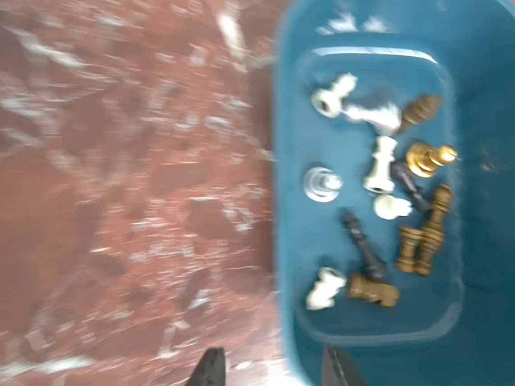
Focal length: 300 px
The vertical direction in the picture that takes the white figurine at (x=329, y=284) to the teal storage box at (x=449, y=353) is down.
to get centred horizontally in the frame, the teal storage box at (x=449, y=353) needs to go left.
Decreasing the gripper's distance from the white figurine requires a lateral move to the right.
